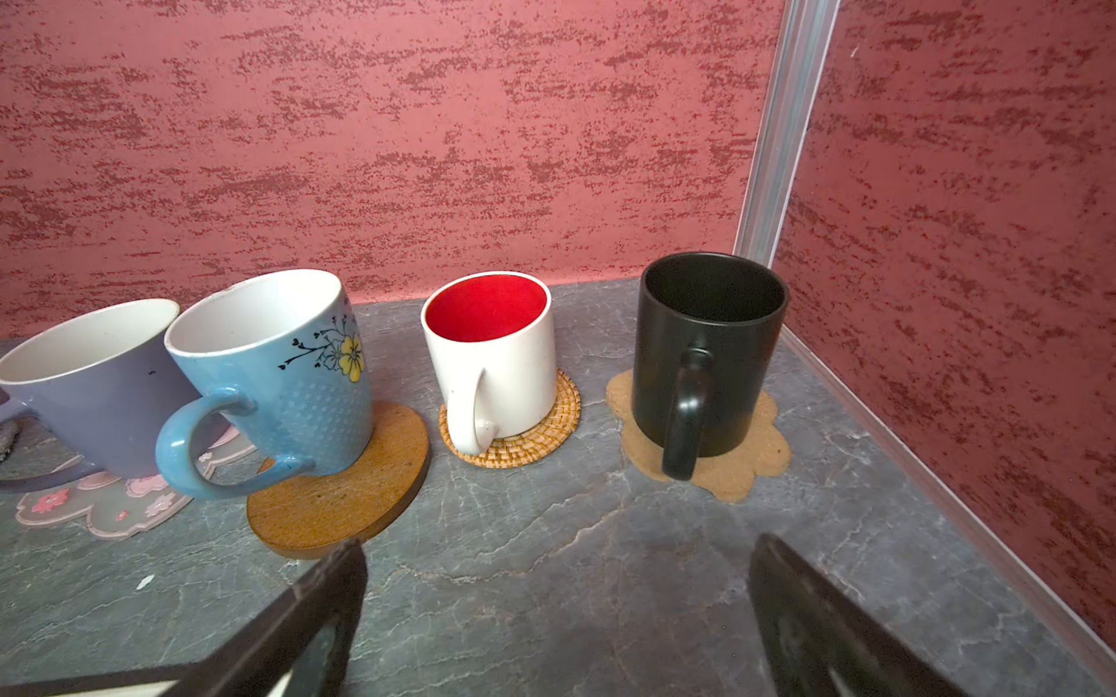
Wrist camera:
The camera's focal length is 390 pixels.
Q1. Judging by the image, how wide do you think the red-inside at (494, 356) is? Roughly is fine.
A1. 76mm

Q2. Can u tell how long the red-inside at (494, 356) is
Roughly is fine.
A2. 112mm

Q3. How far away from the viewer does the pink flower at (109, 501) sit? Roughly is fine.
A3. 256mm

